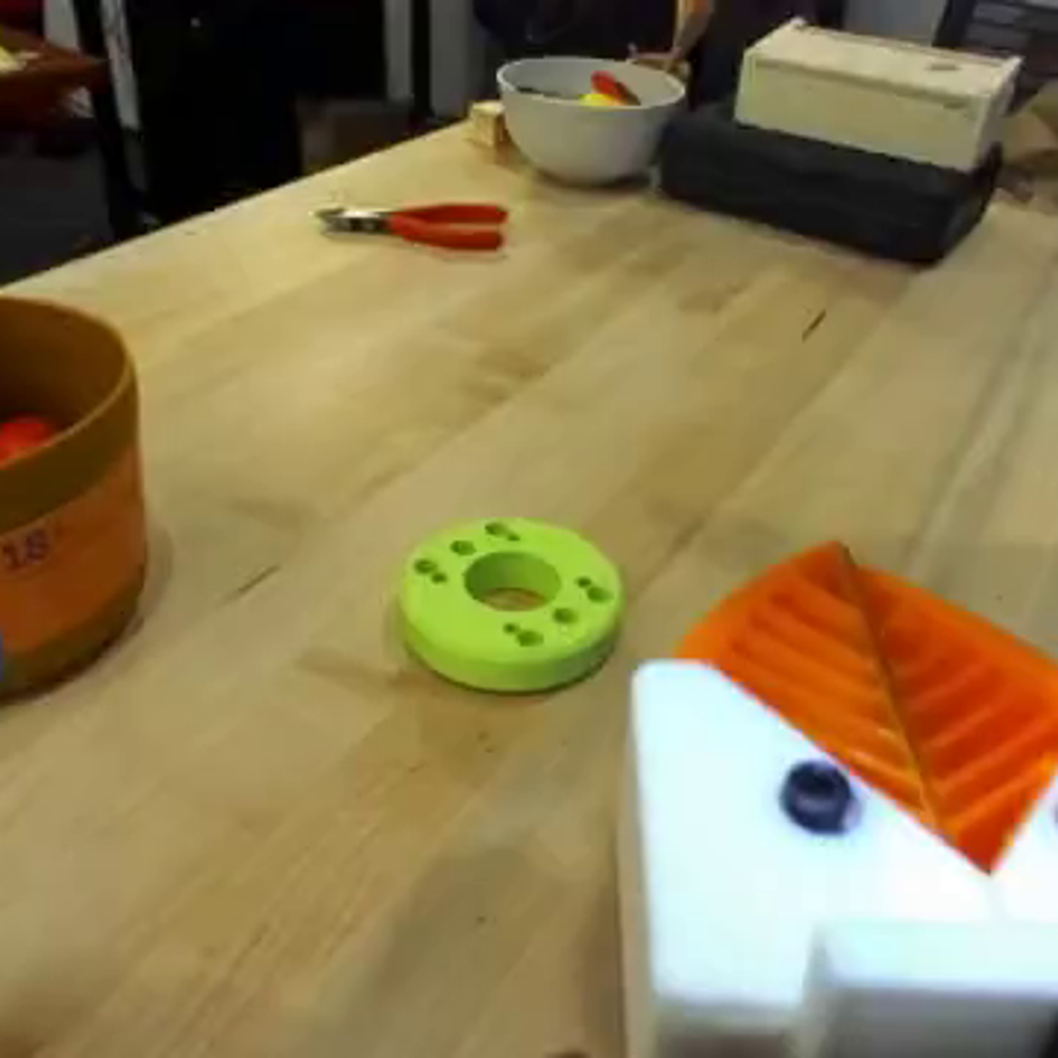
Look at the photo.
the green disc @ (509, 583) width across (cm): 8.4
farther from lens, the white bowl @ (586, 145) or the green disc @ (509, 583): white bowl
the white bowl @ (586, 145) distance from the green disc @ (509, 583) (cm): 50.6
